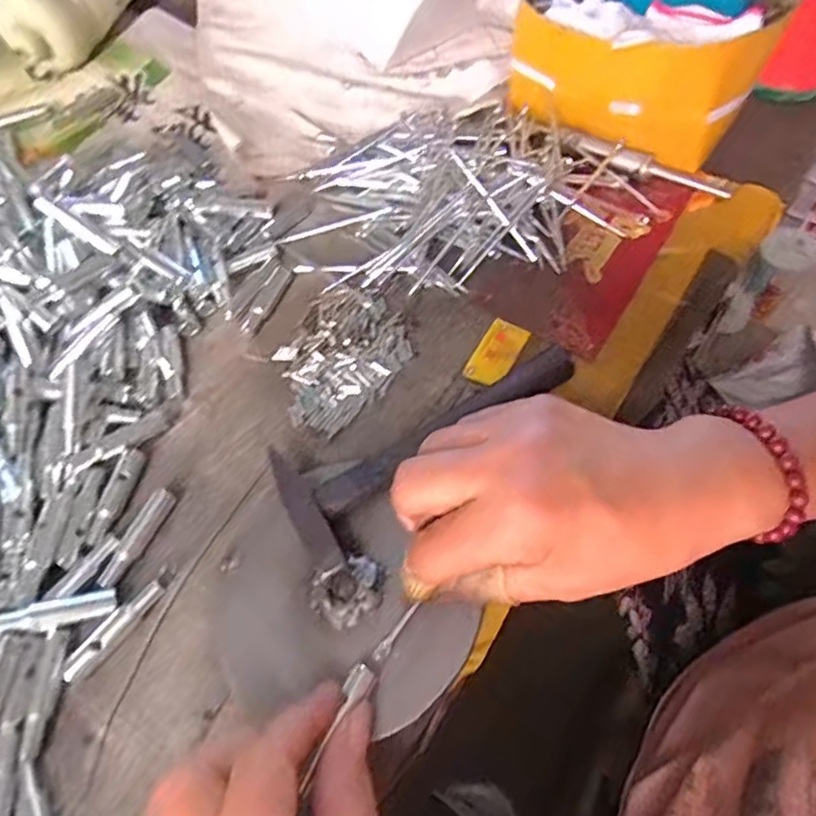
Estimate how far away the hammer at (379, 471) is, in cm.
34.4
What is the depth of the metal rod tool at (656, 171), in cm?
44.4
